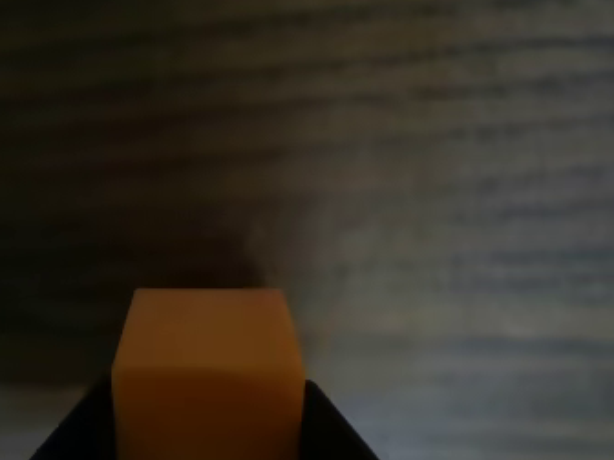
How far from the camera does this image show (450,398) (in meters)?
0.137

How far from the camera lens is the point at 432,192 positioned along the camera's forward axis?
124mm

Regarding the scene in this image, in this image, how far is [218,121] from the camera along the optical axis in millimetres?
109

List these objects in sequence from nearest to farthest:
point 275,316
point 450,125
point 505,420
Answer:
point 275,316 < point 450,125 < point 505,420

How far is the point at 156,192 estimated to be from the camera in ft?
0.361

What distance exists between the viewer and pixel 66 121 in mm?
103

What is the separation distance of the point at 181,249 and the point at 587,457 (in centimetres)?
10.3

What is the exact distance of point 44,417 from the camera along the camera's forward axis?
11.9cm

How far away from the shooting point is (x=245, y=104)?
0.109 meters

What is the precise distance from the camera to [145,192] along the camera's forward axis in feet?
0.360

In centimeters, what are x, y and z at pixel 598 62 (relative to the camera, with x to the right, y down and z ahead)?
(5.5, -3.2, 12.3)

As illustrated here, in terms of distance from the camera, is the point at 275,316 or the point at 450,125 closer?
the point at 275,316

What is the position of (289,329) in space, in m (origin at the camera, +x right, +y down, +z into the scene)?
(-0.003, 0.015, 0.093)

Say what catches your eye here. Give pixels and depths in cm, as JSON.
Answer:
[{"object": "plain orange cube", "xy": [200, 369], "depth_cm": 7.9}]

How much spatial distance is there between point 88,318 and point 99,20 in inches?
2.28

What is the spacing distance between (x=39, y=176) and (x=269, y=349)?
56 mm

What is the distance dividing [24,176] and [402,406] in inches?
3.65

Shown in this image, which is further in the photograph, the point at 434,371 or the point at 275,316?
the point at 434,371
